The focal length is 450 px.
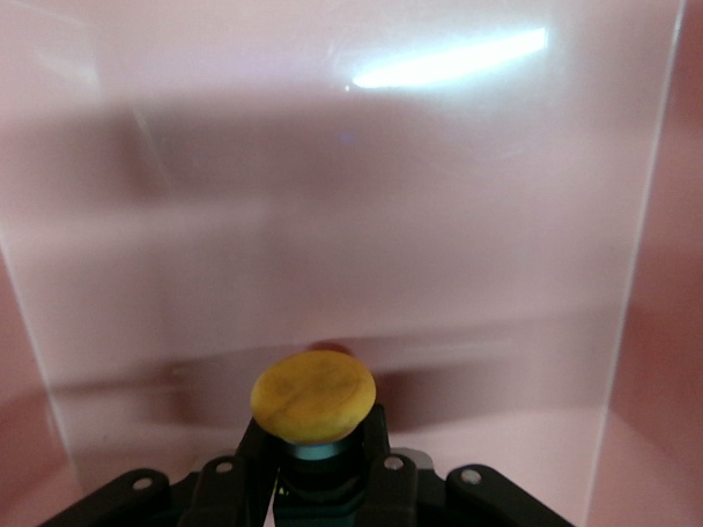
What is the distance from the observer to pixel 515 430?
0.184m

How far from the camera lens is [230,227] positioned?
6.17 inches

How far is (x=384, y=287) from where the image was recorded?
0.164 m

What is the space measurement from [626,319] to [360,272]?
0.097 meters

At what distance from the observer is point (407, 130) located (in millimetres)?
144

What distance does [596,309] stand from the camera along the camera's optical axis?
16.2cm

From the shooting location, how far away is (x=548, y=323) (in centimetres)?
16.6

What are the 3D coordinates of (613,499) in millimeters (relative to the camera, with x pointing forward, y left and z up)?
(169, -100, -90)

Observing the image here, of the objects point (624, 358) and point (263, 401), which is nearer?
point (263, 401)

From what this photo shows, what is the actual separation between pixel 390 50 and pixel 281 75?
0.034 m

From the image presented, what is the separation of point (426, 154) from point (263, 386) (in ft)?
0.299

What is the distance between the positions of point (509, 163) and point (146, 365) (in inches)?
6.16

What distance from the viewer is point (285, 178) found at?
150 mm

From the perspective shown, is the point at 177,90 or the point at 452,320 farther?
the point at 452,320

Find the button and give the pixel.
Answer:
(313, 394)

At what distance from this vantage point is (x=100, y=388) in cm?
18.3

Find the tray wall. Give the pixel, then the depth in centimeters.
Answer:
(324, 195), 15.2 centimeters

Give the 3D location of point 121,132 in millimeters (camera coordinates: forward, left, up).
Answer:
(146, 76, 43)

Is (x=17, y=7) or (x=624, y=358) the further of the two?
(x=624, y=358)
